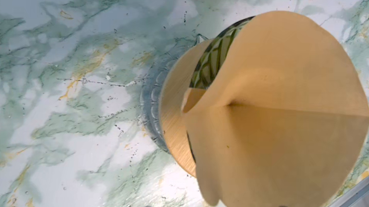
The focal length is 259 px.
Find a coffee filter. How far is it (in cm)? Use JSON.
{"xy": [280, 118], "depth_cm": 17.1}
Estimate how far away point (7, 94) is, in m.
0.234
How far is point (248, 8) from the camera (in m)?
0.317
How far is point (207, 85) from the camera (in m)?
0.112
